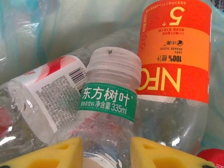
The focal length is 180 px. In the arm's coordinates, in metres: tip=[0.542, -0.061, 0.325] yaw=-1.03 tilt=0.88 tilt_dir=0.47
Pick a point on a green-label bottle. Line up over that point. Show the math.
Green-label bottle: at (106, 98)
Going straight down, the gripper lands at: (105, 146)
Gap right in the image ≈ 0.000 m
Gap up in the image ≈ 0.027 m
Image right, in the arm's axes = (cos(yaw), sin(yaw)) = (cos(-1.03), sin(-1.03)) = (0.515, -0.857)
Image up, in the arm's axes = (-sin(yaw), cos(yaw)) = (0.857, 0.515)
Move = gap right × image right + gap up × image up = 0.000 × (0.515, -0.857) + 0.027 × (0.857, 0.515) = (0.023, 0.014) m
New position = tip + move = (0.542, -0.061) + (0.023, 0.014) = (0.565, -0.047) m
Length of the move = √(0.023² + 0.014²) = 0.027 m
Lined up already (within 0.02 m)? 0.027 ≥ 0.02, so no
